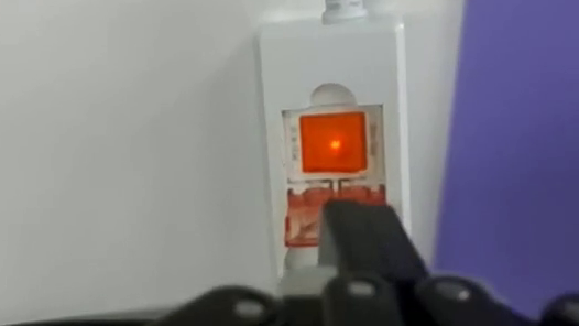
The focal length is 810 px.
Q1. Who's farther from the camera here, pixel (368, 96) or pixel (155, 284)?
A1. pixel (155, 284)

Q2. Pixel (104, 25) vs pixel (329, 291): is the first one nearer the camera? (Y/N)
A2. N

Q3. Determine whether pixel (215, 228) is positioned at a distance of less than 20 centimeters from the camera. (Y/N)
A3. N

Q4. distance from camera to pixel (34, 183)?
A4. roughly 31.9 centimeters

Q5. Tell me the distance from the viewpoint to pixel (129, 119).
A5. roughly 31.0 centimeters

